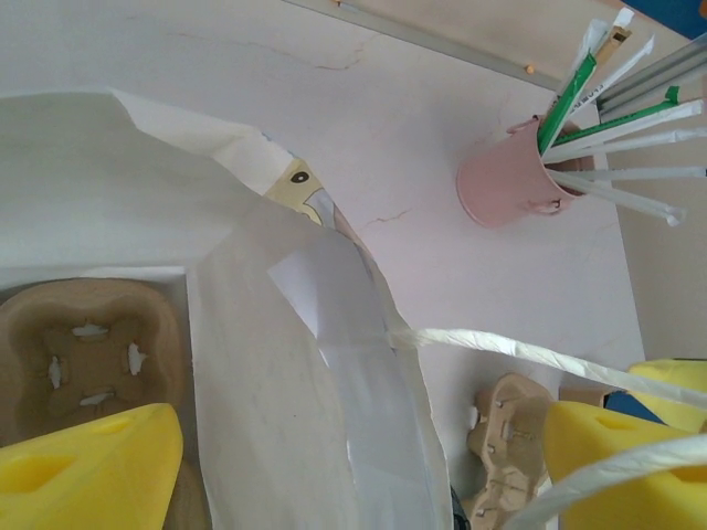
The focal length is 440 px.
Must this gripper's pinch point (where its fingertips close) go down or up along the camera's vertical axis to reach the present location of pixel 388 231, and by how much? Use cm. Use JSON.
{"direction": "up", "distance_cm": 6.9}

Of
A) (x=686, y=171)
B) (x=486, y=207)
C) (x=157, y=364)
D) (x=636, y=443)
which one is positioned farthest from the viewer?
(x=486, y=207)

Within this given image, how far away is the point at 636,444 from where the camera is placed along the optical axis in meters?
0.070

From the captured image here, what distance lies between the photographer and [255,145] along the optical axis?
0.390 ft

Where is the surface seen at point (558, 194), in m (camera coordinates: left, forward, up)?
(-0.203, 0.430, 0.069)

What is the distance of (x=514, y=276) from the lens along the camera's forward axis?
534 mm

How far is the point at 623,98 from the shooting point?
0.727 m

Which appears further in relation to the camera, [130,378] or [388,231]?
[388,231]

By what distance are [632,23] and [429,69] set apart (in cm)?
30.1

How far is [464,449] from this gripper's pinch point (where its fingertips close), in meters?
0.401

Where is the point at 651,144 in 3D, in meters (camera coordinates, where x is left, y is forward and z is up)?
(-0.297, 0.429, 0.120)

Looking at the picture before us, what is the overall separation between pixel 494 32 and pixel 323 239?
579 mm

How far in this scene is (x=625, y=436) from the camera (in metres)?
0.073

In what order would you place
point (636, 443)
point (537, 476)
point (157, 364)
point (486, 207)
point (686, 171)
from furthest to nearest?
point (486, 207), point (537, 476), point (686, 171), point (157, 364), point (636, 443)

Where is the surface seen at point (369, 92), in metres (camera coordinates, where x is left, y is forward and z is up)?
(-0.017, 0.480, 0.191)

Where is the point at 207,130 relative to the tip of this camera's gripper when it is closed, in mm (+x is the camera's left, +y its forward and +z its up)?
(39, 18, 69)

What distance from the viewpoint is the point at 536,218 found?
1.897 feet

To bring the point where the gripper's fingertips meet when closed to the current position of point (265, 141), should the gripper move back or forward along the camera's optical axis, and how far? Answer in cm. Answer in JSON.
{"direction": "forward", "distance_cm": 2.6}

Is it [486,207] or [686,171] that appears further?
[486,207]

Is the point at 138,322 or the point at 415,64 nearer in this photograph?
the point at 138,322

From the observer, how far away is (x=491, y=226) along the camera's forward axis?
1.716ft

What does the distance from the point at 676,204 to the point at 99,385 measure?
0.802 m

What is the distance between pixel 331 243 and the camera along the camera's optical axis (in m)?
0.123

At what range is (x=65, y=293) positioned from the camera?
0.868ft

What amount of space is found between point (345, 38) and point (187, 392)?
0.396 m

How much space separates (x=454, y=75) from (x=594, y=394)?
1.388ft

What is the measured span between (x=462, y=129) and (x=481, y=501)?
1.354ft
